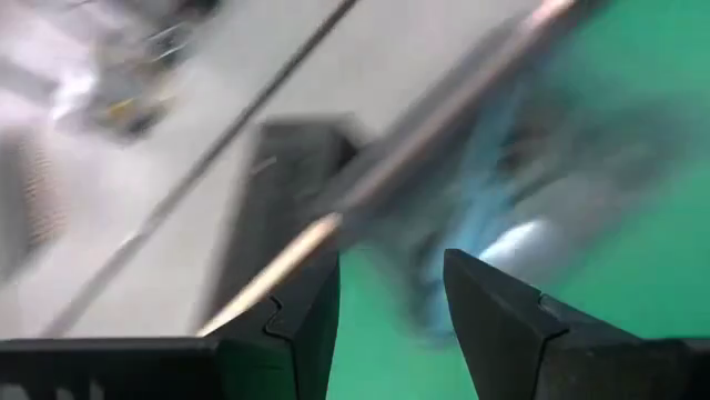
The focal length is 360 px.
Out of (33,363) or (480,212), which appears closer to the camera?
(33,363)

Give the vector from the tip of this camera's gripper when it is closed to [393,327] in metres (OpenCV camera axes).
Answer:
(0.019, 0.086, 0.196)

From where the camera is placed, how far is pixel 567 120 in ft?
0.929

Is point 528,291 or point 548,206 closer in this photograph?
point 528,291

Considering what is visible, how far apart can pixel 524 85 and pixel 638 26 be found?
9.4cm

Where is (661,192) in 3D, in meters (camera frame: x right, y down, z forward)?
(0.210, -0.007, 0.246)

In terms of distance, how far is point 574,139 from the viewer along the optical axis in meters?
0.278

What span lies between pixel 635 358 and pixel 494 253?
229mm

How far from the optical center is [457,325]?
0.316 ft

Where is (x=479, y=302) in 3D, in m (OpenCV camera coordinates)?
(0.027, 0.022, 0.081)

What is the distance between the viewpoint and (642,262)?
24.0 centimetres

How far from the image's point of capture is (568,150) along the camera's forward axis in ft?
0.908

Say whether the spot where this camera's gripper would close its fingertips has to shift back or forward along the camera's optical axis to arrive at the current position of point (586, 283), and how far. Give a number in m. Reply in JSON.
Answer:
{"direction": "forward", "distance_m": 0.142}

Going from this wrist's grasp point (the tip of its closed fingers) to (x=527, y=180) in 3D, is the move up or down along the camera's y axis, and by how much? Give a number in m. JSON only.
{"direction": "up", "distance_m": 0.036}

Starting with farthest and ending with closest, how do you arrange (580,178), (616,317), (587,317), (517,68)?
(517,68) > (580,178) > (616,317) > (587,317)

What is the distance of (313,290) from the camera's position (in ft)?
0.253

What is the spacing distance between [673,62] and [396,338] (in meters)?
0.299

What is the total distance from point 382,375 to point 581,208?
0.203 metres

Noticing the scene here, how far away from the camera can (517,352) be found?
0.218ft

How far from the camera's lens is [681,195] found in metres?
0.241

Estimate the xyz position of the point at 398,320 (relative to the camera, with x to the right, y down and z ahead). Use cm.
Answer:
(3.4, 9.9, 30.4)

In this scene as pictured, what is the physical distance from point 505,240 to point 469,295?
19.2 centimetres

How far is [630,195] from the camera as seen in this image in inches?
9.97

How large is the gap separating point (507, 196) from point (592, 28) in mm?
166

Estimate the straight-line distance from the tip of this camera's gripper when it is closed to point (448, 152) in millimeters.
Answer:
203

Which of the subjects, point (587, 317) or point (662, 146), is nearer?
point (587, 317)

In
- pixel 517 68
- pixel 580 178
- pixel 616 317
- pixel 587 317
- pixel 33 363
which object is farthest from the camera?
pixel 517 68
